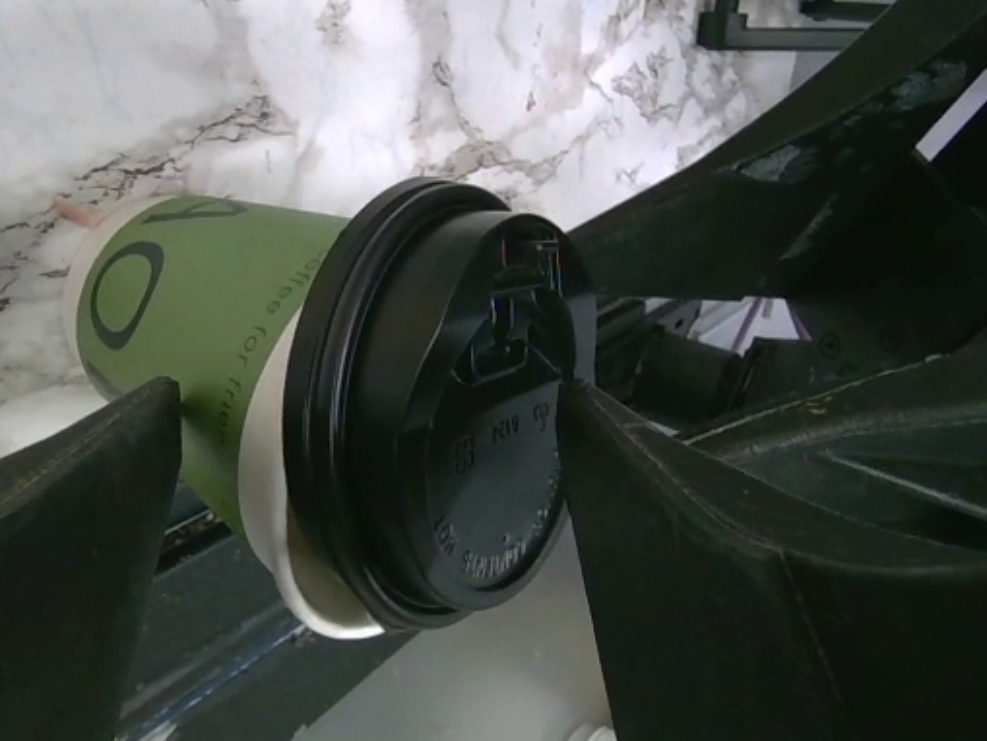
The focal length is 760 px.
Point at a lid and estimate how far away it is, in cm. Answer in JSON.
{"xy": [445, 326], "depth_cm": 12.4}
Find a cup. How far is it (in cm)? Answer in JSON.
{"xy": [371, 365], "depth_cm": 12.6}
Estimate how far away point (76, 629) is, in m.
0.100
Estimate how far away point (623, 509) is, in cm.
10.3
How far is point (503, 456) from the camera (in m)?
0.147
